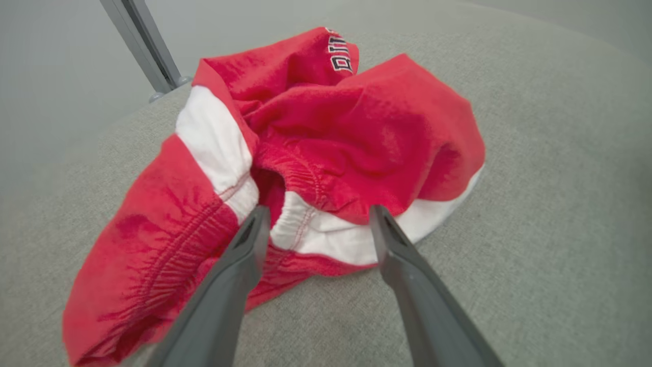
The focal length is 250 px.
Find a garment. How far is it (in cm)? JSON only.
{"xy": [316, 127], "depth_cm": 12.6}
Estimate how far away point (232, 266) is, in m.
0.075
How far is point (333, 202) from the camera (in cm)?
12.1
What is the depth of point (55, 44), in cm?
36.0
